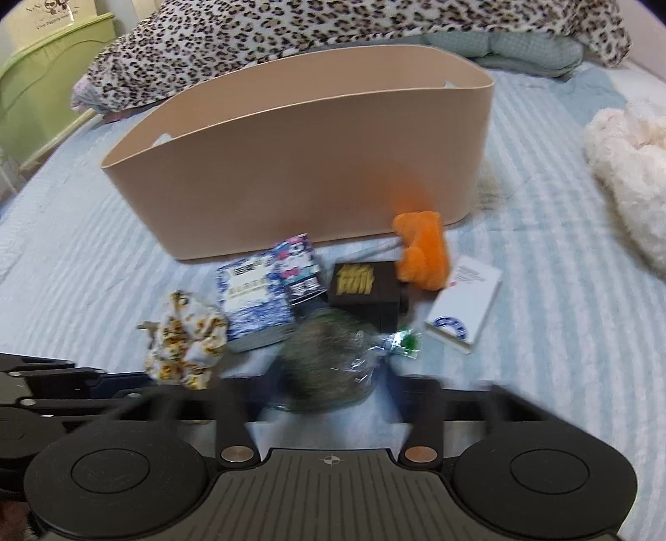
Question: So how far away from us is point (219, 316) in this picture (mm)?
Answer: about 178 millimetres

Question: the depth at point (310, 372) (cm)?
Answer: about 13.3 centimetres

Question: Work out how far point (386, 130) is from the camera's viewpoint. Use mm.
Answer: about 155 millimetres

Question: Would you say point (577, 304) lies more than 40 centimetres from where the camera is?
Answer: no

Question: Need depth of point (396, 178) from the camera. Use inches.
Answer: about 7.3 inches

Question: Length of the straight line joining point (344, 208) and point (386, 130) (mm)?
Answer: about 65 millimetres

